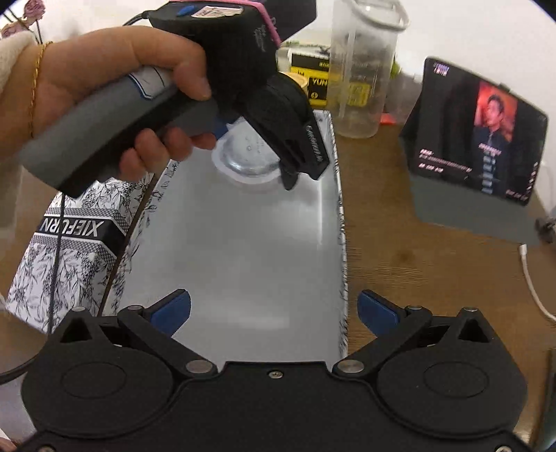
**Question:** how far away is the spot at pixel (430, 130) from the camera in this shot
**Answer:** 294 mm, roughly.

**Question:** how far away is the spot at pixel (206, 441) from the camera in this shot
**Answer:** 34 mm, roughly.

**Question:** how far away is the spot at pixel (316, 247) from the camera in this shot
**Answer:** 277 mm, roughly.

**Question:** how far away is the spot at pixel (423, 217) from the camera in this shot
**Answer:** 301 mm, roughly.

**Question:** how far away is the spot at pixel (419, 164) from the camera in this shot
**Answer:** 323 mm, roughly.

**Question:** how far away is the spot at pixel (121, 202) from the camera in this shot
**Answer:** 285 mm, roughly.

